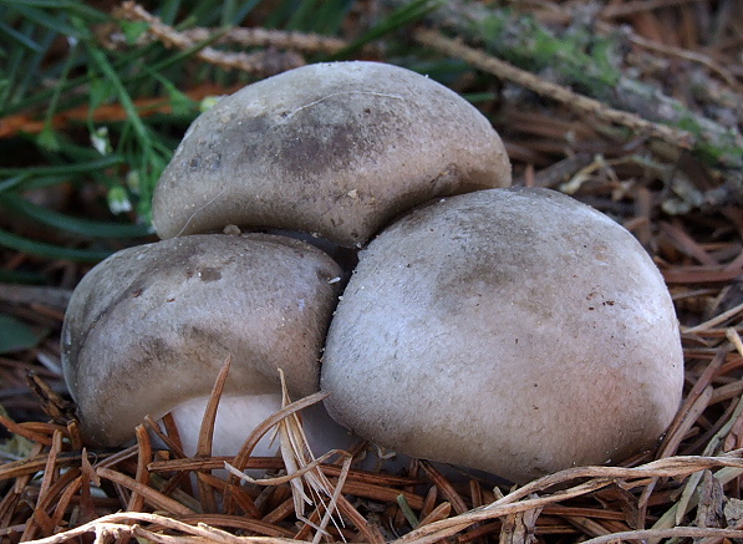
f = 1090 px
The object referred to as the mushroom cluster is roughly 3.2 in long.
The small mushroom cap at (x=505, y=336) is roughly 1.8 in across.
